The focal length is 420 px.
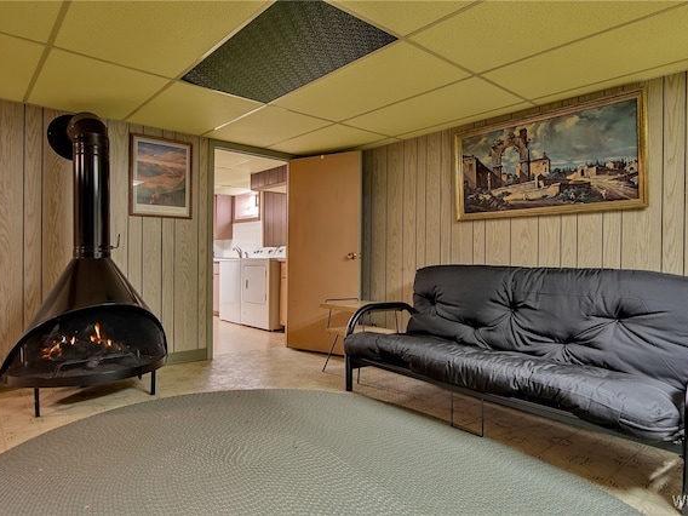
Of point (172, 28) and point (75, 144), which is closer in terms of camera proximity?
point (172, 28)

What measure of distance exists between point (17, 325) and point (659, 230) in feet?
14.1

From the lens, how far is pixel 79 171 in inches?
112

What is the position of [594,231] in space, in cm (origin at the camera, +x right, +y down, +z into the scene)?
(162, -17, 267)

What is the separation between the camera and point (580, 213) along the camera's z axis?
2732mm

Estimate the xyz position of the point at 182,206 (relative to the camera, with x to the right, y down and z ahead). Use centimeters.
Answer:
(-144, -46, 381)

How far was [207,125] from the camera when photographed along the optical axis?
3521 mm

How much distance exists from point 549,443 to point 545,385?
54 cm

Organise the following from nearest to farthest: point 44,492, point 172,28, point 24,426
point 44,492 → point 172,28 → point 24,426

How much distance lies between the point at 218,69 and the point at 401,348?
1.96 metres

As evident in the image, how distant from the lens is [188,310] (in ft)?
12.7

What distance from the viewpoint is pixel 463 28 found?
77.5 inches

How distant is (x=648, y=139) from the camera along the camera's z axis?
7.96 ft

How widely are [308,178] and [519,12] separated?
2859 mm

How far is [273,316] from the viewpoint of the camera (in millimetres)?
5627

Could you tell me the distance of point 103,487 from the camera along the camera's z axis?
5.61 feet

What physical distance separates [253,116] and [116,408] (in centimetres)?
224

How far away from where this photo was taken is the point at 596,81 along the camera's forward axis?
2.48 metres

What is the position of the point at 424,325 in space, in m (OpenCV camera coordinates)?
(0.57, 0.47, 2.95)

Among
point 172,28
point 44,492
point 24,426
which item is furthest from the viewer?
point 24,426

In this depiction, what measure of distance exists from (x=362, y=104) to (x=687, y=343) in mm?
2342

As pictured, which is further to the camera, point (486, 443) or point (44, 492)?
point (486, 443)
